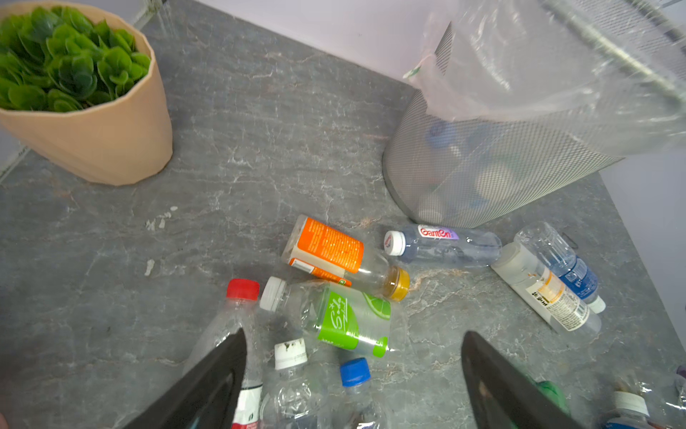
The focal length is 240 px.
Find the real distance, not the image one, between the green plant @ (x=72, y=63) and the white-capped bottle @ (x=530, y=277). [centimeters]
The Euclidean distance from the green plant @ (x=72, y=63) to the white-capped bottle @ (x=530, y=277) measures 57.7 centimeters.
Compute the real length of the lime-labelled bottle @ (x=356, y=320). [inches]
Judging from the image, the lime-labelled bottle @ (x=356, y=320) is about 6.6 inches long.
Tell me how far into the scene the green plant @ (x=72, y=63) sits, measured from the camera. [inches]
From where the picture was taken, the green plant @ (x=72, y=63) is about 8.2 inches away.
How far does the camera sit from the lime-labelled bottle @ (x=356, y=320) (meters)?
In camera coordinates, the lime-labelled bottle @ (x=356, y=320) has a depth of 0.252 meters.
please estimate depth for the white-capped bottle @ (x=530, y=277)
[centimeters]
Looking through the camera, the white-capped bottle @ (x=530, y=277) is about 36.4 centimeters away.
